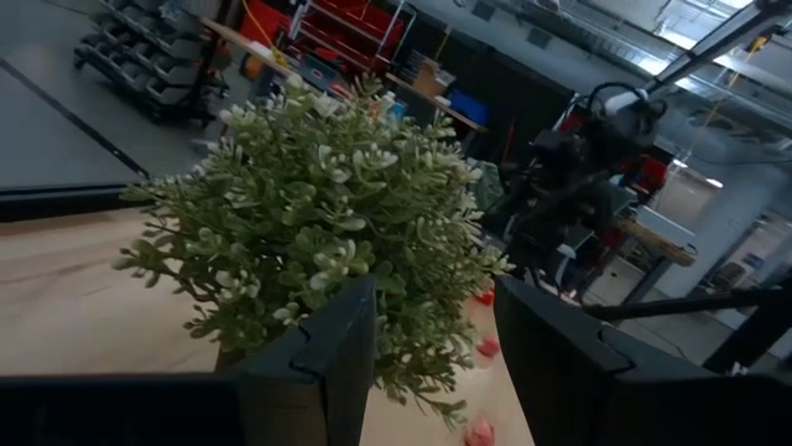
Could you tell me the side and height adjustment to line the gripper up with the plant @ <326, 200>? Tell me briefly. 4 cm left and 0 cm up.
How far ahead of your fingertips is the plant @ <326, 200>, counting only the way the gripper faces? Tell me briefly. 8 cm from the fingertips.
